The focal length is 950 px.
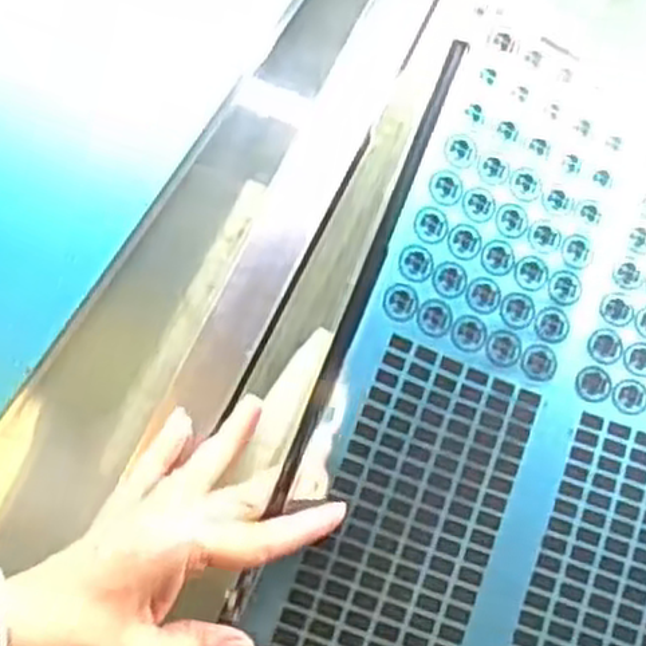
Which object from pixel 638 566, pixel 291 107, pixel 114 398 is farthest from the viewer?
pixel 291 107

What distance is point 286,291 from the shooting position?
0.474m

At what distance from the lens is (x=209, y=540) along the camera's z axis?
1.261ft

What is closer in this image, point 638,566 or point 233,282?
point 638,566

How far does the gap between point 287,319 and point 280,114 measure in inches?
4.55

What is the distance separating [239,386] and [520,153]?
7.02 inches

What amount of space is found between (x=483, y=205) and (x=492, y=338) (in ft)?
0.212

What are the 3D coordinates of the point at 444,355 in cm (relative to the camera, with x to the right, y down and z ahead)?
(5.8, 1.6, 44.5)

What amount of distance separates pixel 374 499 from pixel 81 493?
13.3 cm

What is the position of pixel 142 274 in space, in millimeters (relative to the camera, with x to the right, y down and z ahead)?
(-89, -24, 484)

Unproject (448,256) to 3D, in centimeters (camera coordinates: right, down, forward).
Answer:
(6.0, -3.2, 44.9)

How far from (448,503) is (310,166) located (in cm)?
18.7

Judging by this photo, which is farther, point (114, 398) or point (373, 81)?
point (373, 81)

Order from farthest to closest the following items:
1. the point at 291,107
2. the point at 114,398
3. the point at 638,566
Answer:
the point at 291,107 > the point at 114,398 > the point at 638,566

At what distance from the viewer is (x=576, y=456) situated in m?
0.436

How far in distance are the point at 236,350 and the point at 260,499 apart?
8.0cm

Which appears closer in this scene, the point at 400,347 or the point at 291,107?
the point at 400,347

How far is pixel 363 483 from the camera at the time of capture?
1.413 feet

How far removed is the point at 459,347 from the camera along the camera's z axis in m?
0.446

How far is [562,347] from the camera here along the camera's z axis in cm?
45.2

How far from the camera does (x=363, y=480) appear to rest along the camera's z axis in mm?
431

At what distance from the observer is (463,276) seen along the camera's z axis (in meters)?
0.450

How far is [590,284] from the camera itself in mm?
460
